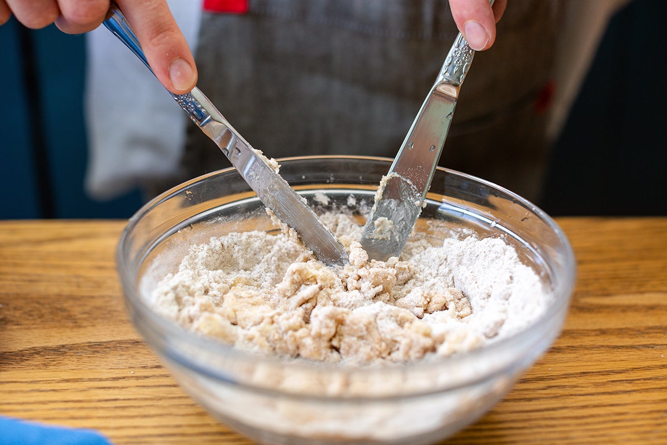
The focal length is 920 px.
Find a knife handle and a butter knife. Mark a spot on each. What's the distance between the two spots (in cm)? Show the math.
Knife handle: at (136, 48), depth ~ 44.9 cm
Butter knife: at (245, 161), depth ~ 47.4 cm
Difference in the image plane ~ 7.4 cm
Depth difference = 47.4 - 44.9 = 2.5 cm
Total distance = sqrt(difference in the image plane**2 + depth difference**2) = sqrt(7.4**2 + 2.5**2) = 7.8 cm
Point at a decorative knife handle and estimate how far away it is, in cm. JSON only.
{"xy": [457, 62], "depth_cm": 48.2}
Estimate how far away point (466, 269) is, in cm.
49.1
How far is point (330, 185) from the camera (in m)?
0.538
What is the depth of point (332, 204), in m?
0.541
